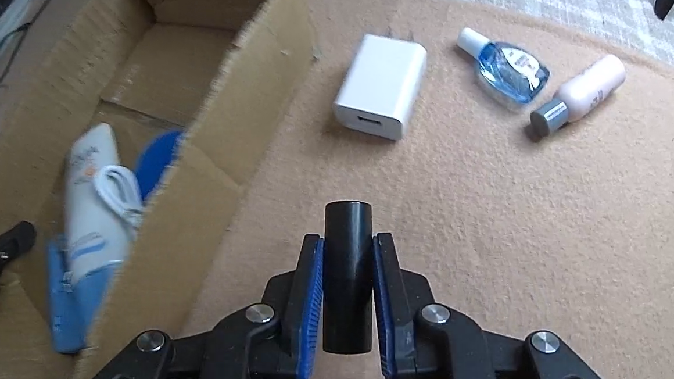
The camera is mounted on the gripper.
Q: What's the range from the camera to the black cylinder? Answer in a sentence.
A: Its depth is about 11.4 cm.
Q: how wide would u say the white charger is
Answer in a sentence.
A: It's about 3.6 cm across.
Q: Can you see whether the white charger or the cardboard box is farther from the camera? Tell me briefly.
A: Farther: the cardboard box
